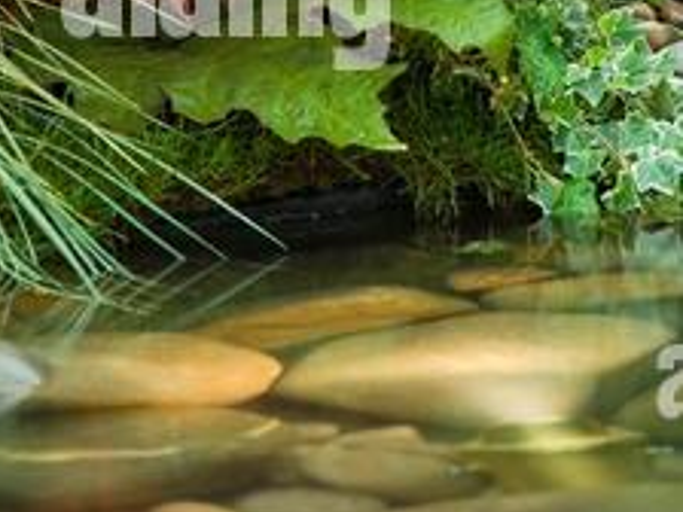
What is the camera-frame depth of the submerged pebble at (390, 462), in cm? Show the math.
Edge pixels: (297, 466), (474, 467)
Physical size across the view ≈ 17.5 cm
Size in pixels = √((474 − 297)² + (467 − 466)²) = 177 px
Focal length ≈ 2340 px
Distance = focal length × physical size ÷ size in pixels = 2340 × 17.5 ÷ 177 = 231.4 cm
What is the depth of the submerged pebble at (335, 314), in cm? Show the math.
Edge pixels: (218, 340), (446, 293)
Physical size across the view ≈ 29.7 cm
Size in pixels = √((446 − 218)² + (340 − 293)²) = 233 px
Distance = focal length × physical size ÷ size in pixels = 2340 × 29.7 ÷ 233 = 298.3 cm
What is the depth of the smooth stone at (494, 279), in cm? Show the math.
Edge pixels: (447, 285), (554, 272)
Physical size across the view ≈ 14.6 cm
Size in pixels = √((554 − 447)² + (285 − 272)²) = 108 px
Distance = focal length × physical size ÷ size in pixels = 2340 × 14.6 ÷ 108 = 316.3 cm
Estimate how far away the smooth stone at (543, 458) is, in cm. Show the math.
Edge pixels: (463, 458), (646, 450)
Physical size across the view ≈ 18.6 cm
Size in pixels = √((646 − 463)² + (458 − 450)²) = 183 px
Distance = focal length × physical size ÷ size in pixels = 2340 × 18.6 ÷ 183 = 237.8 cm
